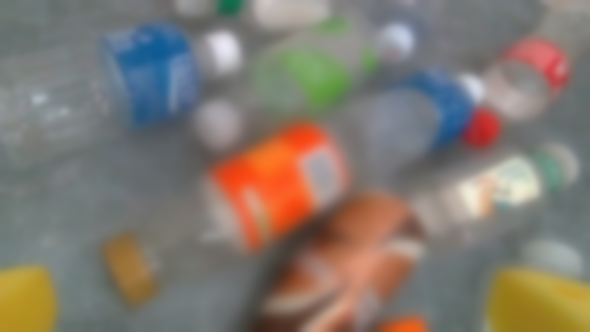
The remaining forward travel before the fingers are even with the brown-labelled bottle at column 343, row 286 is 11 cm.
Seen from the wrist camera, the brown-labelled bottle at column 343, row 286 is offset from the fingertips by 4 cm right.
